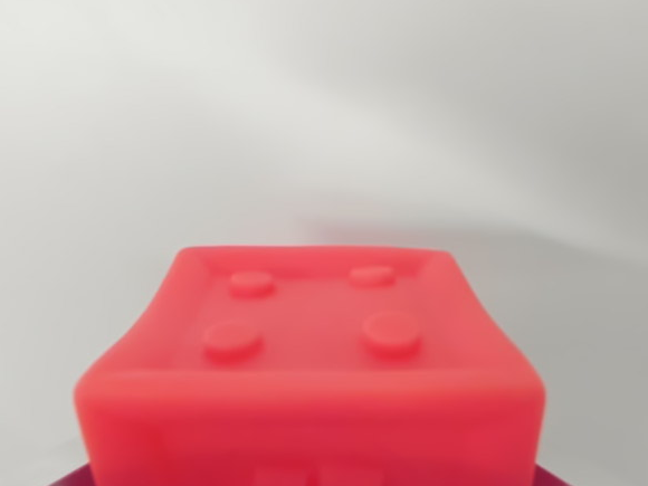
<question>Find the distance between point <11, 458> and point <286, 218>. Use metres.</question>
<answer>Approximately 0.110 metres.</answer>
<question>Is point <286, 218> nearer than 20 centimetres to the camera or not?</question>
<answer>Yes.</answer>
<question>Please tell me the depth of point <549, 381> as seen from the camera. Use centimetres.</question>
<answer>Roughly 15.7 centimetres from the viewpoint.</answer>
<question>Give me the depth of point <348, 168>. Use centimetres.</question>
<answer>About 14.2 centimetres from the camera.</answer>
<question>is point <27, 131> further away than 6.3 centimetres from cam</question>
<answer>Yes.</answer>
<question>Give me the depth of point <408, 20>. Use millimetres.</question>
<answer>That's 132 millimetres.</answer>
